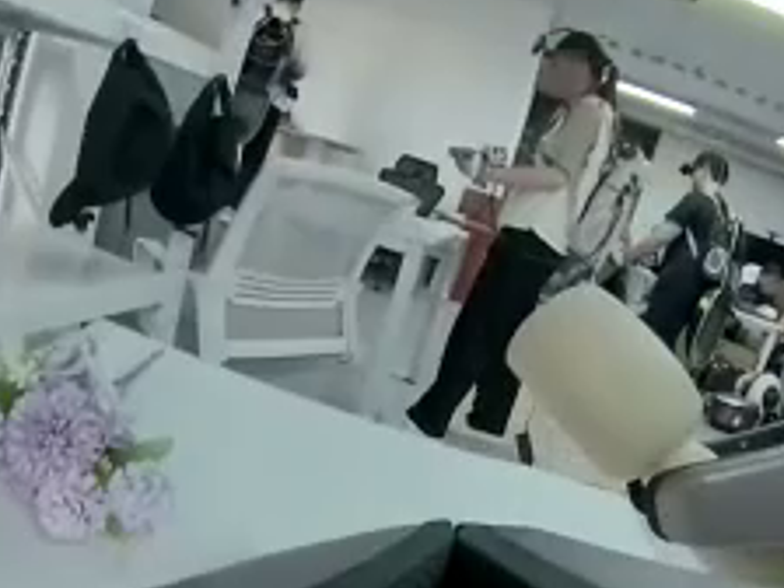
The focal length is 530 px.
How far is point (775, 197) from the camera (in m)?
4.460
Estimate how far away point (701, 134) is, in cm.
457.6
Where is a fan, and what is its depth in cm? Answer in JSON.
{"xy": [596, 386], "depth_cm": 16.6}
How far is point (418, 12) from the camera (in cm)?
413.0
